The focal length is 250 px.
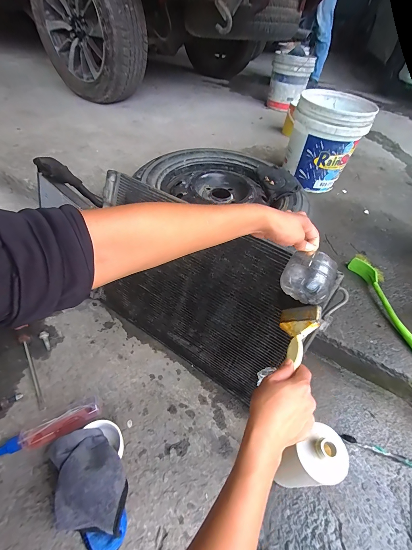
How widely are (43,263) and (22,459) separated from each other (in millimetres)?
555

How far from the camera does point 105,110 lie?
5.769ft

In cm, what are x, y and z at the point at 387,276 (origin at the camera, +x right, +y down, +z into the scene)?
(59.6, 0.6, 83.0)

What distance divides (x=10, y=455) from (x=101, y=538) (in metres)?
0.240

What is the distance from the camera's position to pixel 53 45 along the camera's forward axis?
5.736ft

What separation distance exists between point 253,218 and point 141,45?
1.986 meters

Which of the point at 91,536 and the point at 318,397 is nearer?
the point at 91,536

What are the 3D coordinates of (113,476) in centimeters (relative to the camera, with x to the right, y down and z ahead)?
(-15.6, 33.9, 42.7)

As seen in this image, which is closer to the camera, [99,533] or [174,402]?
[99,533]

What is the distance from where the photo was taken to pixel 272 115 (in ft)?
6.219

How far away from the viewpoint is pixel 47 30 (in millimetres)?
1718

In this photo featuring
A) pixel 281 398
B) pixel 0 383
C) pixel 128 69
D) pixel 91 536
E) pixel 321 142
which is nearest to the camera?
pixel 281 398

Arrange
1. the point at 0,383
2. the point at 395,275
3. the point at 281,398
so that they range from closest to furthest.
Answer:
the point at 281,398 → the point at 0,383 → the point at 395,275

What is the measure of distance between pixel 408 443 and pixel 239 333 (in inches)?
18.46

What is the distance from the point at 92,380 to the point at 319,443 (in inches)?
20.00

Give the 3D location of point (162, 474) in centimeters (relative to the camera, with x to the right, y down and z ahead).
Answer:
(-8.8, 39.9, 50.8)

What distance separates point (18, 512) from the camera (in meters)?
0.452

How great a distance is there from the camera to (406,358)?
2.073 ft

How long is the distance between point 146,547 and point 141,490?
7.8 cm

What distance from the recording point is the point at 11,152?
1202mm

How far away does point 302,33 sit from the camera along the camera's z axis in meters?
2.082

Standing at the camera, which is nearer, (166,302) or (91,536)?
(91,536)

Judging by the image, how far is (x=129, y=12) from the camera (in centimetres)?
146.8
